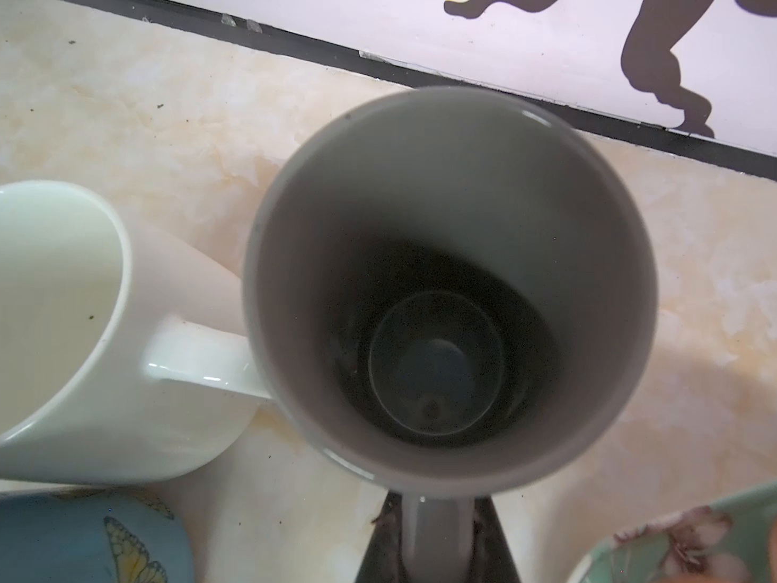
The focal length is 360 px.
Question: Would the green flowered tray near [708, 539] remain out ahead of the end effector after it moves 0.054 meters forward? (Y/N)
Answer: N.

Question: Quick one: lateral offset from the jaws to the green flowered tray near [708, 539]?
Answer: 115 millimeters right.

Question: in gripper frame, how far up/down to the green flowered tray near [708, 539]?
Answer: 58 millimeters down.

